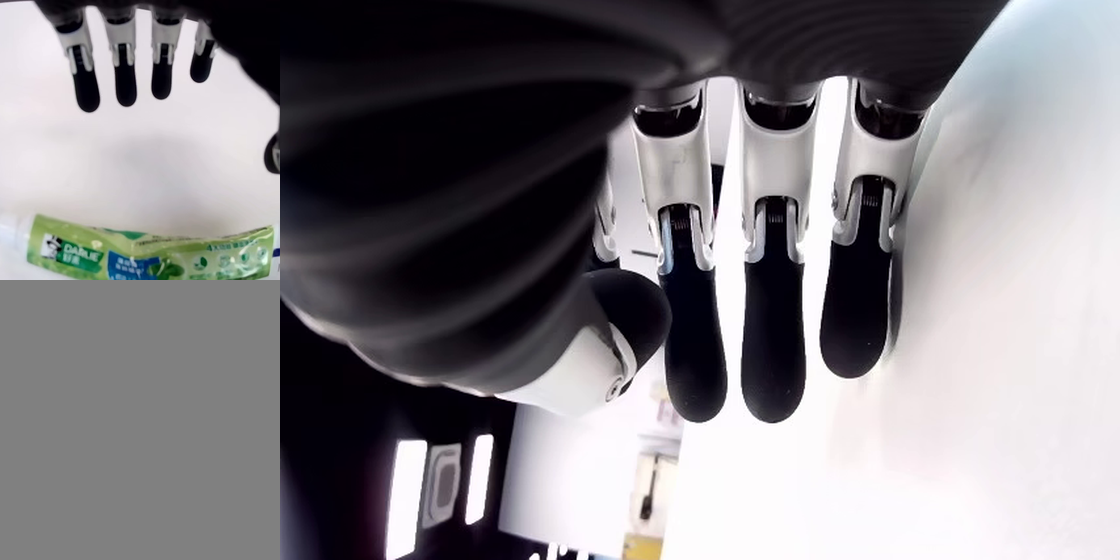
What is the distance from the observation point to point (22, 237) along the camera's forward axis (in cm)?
9.3

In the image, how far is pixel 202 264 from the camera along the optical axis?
102 mm

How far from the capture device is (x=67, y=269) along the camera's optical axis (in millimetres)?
91

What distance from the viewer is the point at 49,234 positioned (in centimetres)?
9.6

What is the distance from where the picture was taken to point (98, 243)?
0.341 feet

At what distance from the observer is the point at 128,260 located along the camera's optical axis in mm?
107

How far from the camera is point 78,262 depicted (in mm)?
93

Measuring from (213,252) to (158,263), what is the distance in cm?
2.7

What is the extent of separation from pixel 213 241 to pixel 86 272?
6.5cm

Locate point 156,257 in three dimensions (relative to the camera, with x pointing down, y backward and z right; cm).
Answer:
(5.6, -10.7, 0.7)

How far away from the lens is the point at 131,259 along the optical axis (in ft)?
0.355

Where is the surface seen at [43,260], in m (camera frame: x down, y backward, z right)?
(0.053, -0.090, -0.044)

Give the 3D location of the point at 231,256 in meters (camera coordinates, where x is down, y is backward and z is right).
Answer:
(0.059, -0.105, 0.045)

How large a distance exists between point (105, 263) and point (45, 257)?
27 millimetres

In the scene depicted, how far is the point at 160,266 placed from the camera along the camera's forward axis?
103 mm

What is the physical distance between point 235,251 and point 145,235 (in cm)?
4.8
